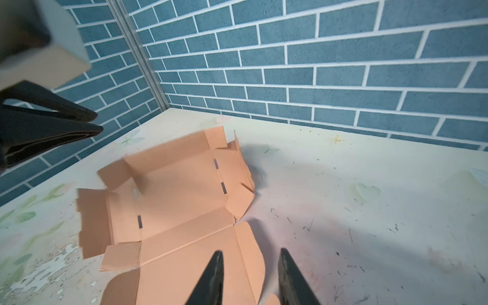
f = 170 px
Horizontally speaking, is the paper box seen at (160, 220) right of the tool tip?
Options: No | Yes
No
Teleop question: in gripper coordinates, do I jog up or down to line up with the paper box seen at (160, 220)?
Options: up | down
down
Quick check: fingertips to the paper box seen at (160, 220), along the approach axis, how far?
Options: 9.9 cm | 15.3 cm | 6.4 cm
15.3 cm
